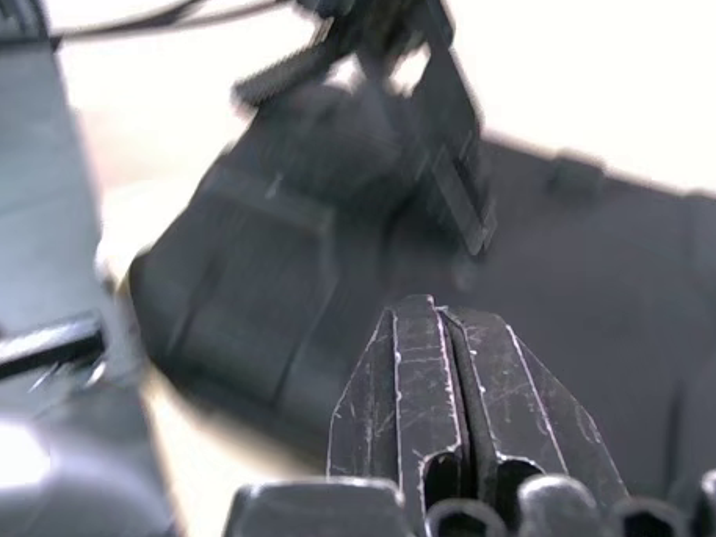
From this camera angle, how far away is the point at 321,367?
204mm

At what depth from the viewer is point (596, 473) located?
0.06 metres

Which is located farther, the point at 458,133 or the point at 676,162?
the point at 676,162

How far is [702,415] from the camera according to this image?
20.0 centimetres

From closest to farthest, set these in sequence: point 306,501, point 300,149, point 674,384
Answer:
1. point 306,501
2. point 674,384
3. point 300,149

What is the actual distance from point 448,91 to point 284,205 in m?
0.08

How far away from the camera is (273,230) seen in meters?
0.23

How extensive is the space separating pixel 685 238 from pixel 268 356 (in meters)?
0.17

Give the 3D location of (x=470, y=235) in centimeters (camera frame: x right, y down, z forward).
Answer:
(4.2, -1.2, 22.8)

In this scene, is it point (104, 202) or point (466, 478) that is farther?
point (104, 202)

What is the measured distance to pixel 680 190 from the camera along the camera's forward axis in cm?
26.3

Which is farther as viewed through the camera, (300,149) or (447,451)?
(300,149)

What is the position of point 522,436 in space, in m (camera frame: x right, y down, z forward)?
(0.017, 0.017, 0.063)

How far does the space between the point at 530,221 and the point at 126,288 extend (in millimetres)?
160

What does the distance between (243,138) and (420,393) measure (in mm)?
212

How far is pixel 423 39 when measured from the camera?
201mm

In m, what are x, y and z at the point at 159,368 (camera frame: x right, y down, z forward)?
(-0.070, 0.035, 0.221)

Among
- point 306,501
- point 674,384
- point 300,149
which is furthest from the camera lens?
point 300,149

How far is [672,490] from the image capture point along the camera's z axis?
0.18 meters

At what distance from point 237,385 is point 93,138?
171 mm

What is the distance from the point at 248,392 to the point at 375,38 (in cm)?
12.0

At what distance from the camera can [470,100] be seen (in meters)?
0.21

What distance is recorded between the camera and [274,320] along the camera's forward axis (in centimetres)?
21.5
